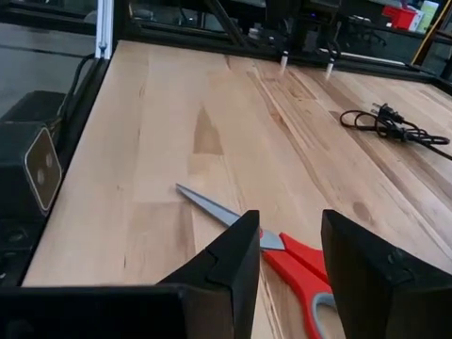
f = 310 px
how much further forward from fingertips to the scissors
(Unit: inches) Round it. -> 3
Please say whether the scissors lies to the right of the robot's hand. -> Yes.
